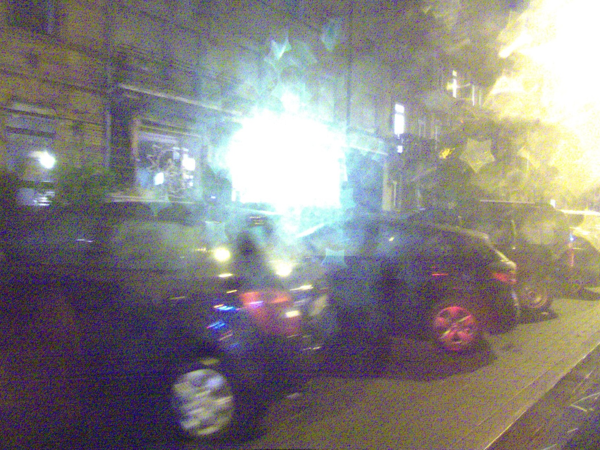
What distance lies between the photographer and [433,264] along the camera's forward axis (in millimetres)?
4362

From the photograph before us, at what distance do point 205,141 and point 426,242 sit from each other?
30.3 feet

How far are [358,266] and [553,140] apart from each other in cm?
3943

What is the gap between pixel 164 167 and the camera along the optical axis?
37.6 ft

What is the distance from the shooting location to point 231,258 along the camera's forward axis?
3.90 meters

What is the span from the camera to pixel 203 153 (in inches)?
475

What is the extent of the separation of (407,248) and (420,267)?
0.26m

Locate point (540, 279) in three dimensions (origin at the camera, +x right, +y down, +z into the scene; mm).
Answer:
(4043, 877, 6464)

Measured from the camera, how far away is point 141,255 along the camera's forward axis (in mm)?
2595

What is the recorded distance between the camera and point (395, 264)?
449 cm

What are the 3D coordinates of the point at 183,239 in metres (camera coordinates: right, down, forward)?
(-0.79, 0.09, 2.50)

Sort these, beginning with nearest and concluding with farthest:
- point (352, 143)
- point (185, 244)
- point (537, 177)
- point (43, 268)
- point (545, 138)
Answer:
point (185, 244), point (43, 268), point (352, 143), point (537, 177), point (545, 138)

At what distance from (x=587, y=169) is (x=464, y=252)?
179 feet

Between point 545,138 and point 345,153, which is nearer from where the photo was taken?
point 345,153

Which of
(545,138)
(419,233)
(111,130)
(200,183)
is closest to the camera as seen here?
(419,233)

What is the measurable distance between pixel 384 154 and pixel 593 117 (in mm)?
45594

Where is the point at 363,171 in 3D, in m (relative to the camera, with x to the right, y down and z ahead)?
(3.13, -2.54, 18.42)

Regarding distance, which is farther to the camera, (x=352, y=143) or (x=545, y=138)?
(x=545, y=138)

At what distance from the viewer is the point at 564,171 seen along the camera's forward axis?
40.6m

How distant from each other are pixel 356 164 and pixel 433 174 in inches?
182

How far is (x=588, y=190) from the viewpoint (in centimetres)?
4304

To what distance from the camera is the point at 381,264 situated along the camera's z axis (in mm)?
4529

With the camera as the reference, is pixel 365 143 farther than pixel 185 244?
Yes
